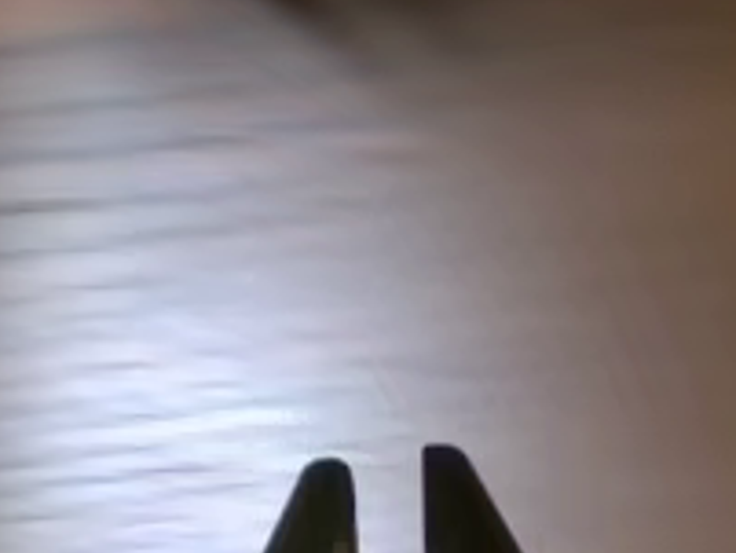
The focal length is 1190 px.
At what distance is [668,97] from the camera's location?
13.5 cm

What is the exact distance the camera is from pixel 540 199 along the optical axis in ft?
0.46

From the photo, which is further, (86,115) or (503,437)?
(503,437)

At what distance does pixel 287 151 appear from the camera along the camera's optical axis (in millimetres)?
134

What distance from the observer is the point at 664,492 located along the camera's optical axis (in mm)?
161

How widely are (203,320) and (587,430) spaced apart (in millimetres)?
51

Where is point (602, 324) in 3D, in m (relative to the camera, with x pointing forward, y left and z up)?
(0.148, -0.029, -0.005)

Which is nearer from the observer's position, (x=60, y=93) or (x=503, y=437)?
(x=60, y=93)

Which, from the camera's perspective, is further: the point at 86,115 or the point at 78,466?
the point at 78,466

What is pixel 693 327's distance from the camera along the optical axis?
0.492 ft

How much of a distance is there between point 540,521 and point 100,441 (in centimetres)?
5.8

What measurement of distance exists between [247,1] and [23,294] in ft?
0.14

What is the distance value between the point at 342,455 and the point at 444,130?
0.04 metres

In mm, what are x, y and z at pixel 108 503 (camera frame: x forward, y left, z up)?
(153, 32, -28)

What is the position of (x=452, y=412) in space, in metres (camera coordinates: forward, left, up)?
(0.152, -0.010, -0.016)

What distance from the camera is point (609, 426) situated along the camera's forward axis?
0.510 ft

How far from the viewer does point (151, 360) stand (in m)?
0.14

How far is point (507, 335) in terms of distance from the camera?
148mm

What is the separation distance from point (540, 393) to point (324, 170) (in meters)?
0.04

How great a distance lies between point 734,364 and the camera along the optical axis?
6.03 inches

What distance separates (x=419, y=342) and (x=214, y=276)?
0.03 meters
